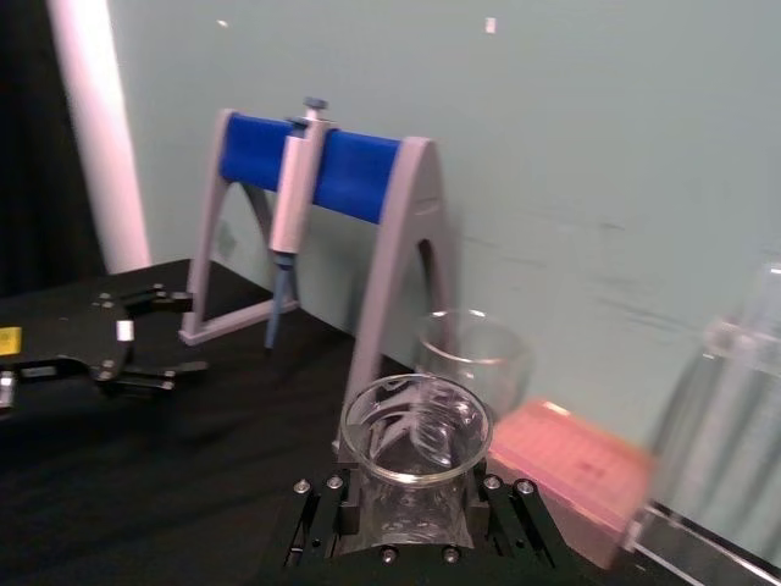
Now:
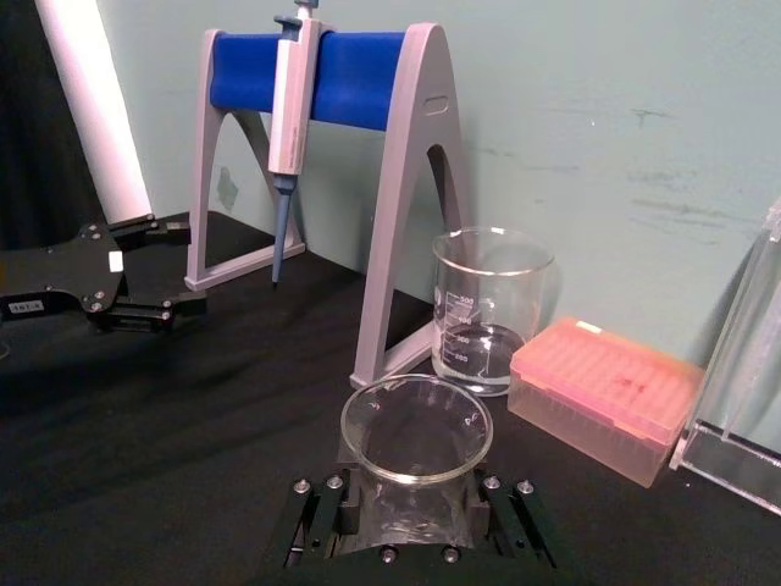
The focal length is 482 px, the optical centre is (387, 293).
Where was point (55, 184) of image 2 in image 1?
[58, 224]
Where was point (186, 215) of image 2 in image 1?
[185, 265]
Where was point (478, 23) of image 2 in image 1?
[468, 131]
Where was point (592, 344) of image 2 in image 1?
[559, 427]
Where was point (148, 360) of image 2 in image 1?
[142, 416]
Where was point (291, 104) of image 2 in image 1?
[295, 192]
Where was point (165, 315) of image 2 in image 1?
[167, 385]
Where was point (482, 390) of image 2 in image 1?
hidden
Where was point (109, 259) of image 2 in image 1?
[117, 328]
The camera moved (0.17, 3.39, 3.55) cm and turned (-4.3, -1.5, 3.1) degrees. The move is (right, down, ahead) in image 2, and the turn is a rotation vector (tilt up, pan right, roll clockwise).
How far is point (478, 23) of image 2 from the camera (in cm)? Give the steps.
Same point in image 1: (468, 131)
Lens distortion: small
With the camera's turn undone = (468, 131) rotated by (4.3, 1.5, -3.1) degrees = (473, 84)
Parallax in y = 84 - 23 = 61 px
Pixels from centre = 84 - 293 = -209 px
Depth = (focal length * move down - pixels from centre * move ahead) / parallax = (482 * 3.39 - (-209) * 3.55) / 61 = (1633.98 - (-741.95)) / 61 = 2375.93 / 61 = 38.9 cm
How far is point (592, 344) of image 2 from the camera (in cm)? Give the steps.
Same point in image 1: (559, 427)
Lens distortion: small
With the camera's turn undone = (559, 427) rotated by (4.3, 1.5, -3.1) degrees = (576, 380)
Parallax in y = 380 - 344 = 36 px
Pixels from centre = 380 - 293 = 87 px
Depth = (focal length * move down - pixels from centre * move ahead) / parallax = (482 * 3.39 - 87 * 3.55) / 36 = (1633.98 - 308.85) / 36 = 1325.13 / 36 = 36.8 cm
